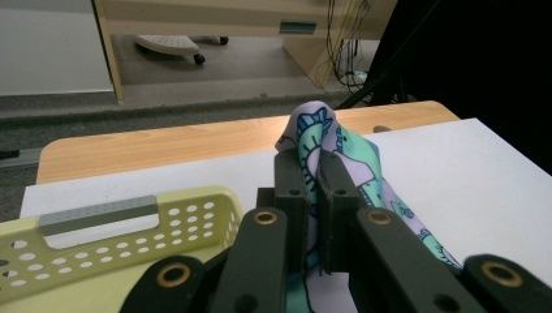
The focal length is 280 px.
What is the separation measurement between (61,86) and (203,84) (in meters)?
0.65

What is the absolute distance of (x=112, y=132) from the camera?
1.20m

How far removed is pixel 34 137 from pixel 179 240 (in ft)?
3.95

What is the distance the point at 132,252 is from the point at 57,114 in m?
1.28

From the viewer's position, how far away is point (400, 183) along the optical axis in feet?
1.40

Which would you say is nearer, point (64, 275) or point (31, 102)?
point (64, 275)

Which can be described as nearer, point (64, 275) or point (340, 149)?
point (340, 149)

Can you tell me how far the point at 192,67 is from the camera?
1677 mm

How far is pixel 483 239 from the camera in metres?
0.38

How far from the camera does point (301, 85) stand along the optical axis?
5.838ft

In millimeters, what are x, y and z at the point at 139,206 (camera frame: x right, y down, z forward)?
(-108, 40, 223)

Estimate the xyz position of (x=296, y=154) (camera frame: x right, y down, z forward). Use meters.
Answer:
(0.008, -0.001, 0.111)

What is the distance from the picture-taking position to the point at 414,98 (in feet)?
4.87

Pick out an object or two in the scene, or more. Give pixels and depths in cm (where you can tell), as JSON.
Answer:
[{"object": "cloth", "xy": [358, 154], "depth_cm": 14.2}, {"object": "basket", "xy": [98, 235]}]

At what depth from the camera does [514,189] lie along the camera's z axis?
0.47 metres

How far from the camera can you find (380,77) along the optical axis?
1501 mm

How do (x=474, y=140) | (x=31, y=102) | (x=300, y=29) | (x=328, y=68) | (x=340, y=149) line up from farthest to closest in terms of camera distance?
(x=328, y=68) > (x=300, y=29) > (x=31, y=102) > (x=474, y=140) > (x=340, y=149)

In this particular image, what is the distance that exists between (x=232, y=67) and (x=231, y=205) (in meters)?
1.65
